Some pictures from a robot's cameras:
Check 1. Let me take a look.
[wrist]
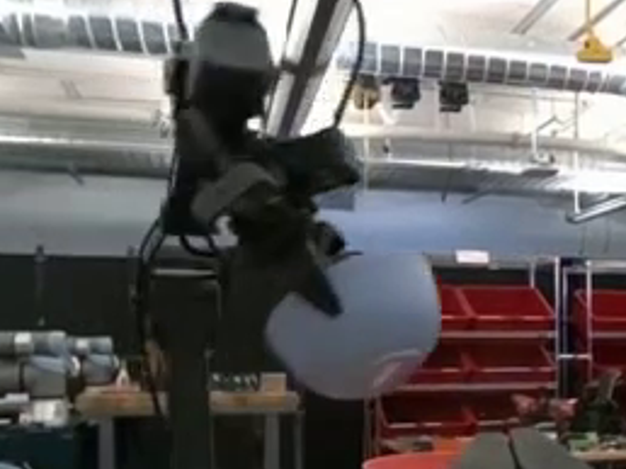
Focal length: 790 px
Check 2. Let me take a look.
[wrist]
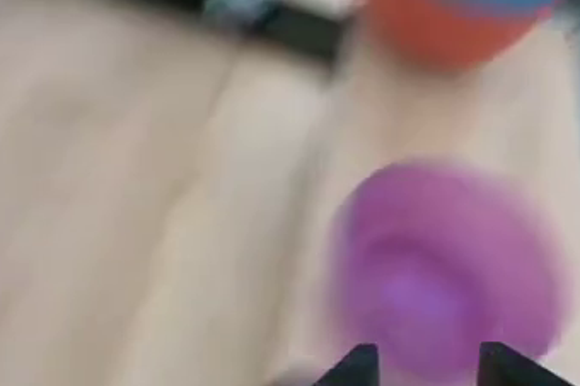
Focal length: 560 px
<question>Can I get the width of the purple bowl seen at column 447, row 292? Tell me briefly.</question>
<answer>The purple bowl seen at column 447, row 292: about 120mm.</answer>
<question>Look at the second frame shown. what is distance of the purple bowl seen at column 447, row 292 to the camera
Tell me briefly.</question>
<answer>Depth: 295mm.</answer>
